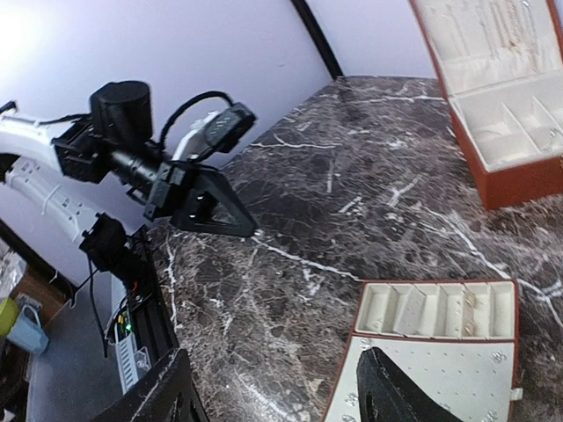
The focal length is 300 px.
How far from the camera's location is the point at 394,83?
2.032 ft

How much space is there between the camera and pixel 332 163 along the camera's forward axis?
20.44 inches

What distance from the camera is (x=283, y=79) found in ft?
2.647

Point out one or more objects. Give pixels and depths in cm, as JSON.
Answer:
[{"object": "flat tray", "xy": [440, 380], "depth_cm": 18.7}]

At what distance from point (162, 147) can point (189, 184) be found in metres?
0.087

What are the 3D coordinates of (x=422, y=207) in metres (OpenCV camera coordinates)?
(0.188, -0.005, 0.348)

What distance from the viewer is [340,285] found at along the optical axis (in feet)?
1.099

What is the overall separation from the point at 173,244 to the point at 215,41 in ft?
1.686

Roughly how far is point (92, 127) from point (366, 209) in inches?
14.21

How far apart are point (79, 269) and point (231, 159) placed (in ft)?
1.700

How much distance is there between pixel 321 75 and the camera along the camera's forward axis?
0.858 metres

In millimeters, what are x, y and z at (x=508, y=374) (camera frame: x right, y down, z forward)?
(178, 123, 157)

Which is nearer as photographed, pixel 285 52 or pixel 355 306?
pixel 355 306

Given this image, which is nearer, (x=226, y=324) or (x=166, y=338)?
(x=226, y=324)

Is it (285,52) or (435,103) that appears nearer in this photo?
(435,103)

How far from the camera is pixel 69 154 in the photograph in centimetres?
31.5

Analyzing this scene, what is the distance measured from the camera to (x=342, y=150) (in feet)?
1.736

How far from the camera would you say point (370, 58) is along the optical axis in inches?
27.88
